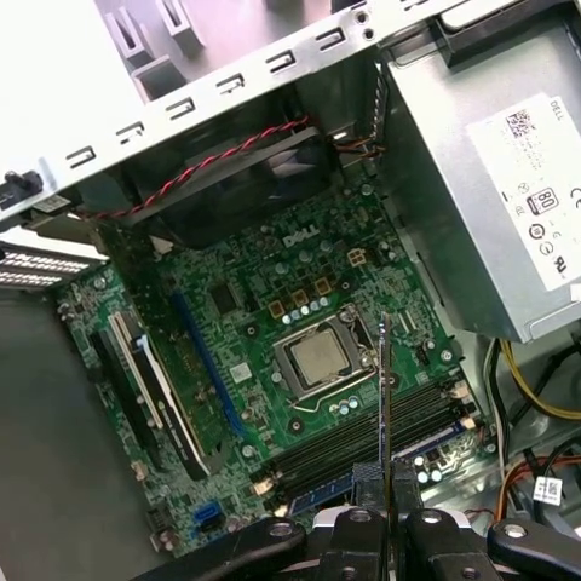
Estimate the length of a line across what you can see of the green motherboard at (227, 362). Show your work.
Real span ≈ 24.2 cm
Edge pixels: (108, 412), (420, 283)
Span in the image = √((420 − 108)² + (412 − 283)²) = 338 px
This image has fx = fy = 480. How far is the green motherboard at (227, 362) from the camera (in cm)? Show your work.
Depth = focal length × real span / span in the image = 480 × 24.2 / 338 = 34.4 cm
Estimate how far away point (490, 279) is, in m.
0.20
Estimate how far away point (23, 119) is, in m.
0.36
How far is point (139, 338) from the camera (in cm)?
28.0
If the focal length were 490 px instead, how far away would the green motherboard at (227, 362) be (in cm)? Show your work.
Depth = focal length × real span / span in the image = 490 × 24.2 / 338 = 35.1 cm
